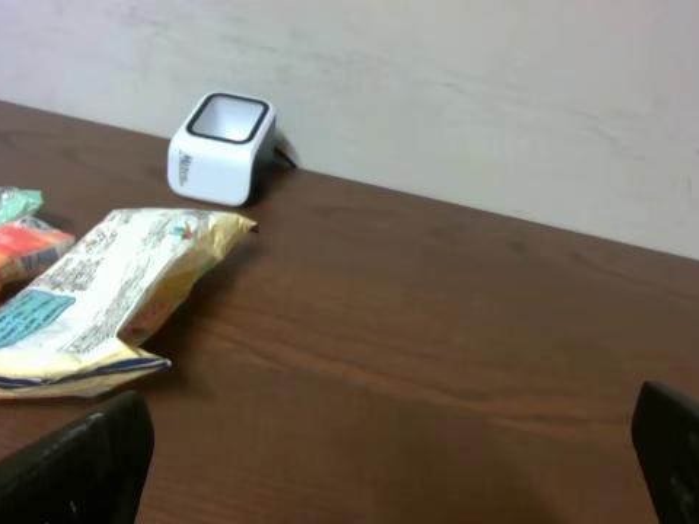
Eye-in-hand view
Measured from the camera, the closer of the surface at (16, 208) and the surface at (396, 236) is the surface at (16, 208).
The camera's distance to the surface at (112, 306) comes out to 29.1 cm.
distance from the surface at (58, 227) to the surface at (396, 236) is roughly 31.9 cm
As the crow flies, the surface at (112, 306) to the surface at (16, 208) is 17.4 cm.
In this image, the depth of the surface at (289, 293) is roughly 40.3 cm.
